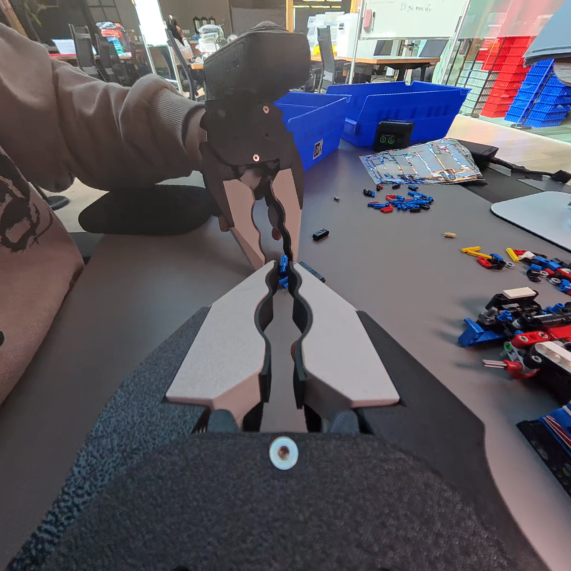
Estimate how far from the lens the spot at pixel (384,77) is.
Estimated at 3.779 meters.
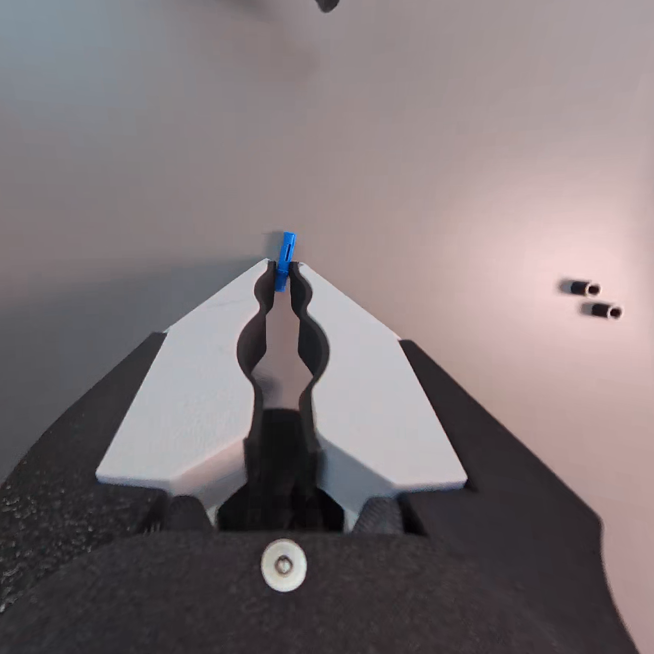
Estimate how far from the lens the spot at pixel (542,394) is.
Estimated at 0.192 meters.
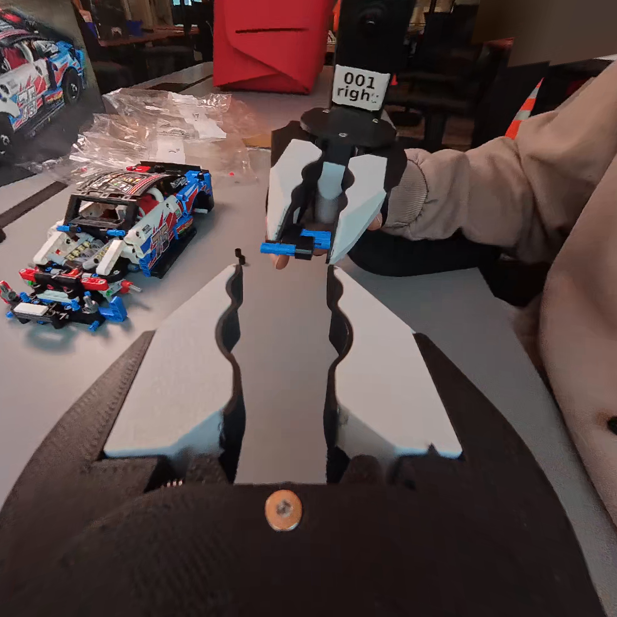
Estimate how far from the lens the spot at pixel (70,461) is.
Estimated at 0.058 meters.
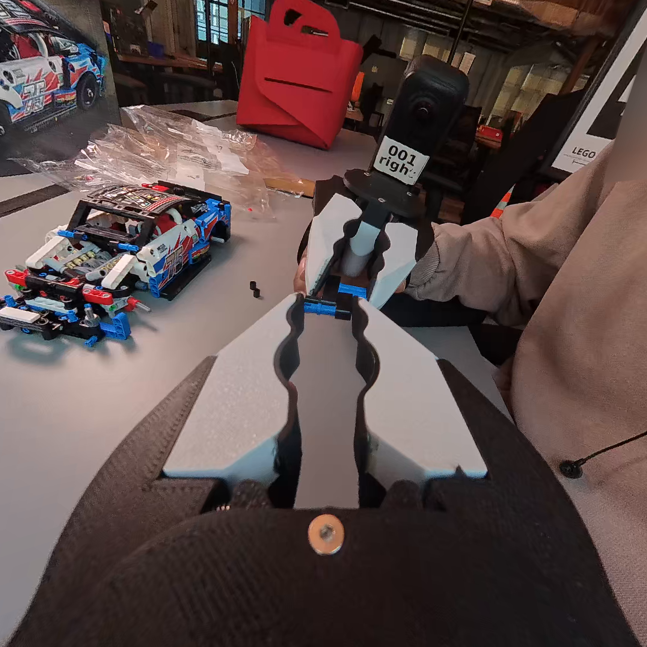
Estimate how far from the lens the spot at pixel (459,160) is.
Estimated at 3.833 meters.
